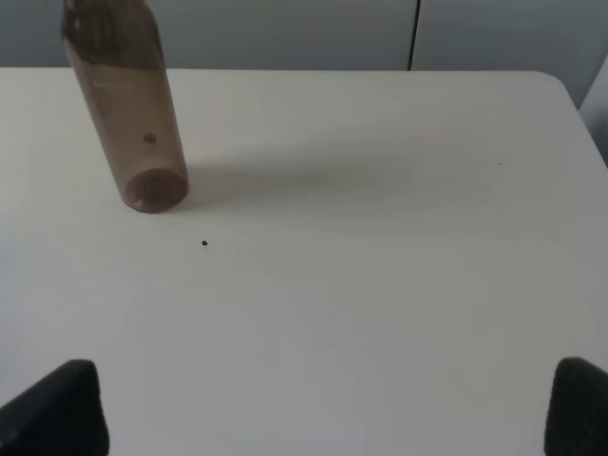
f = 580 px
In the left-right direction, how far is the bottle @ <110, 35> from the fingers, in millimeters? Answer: Left by 123 mm
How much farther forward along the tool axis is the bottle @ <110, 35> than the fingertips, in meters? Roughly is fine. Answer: Approximately 0.31 m
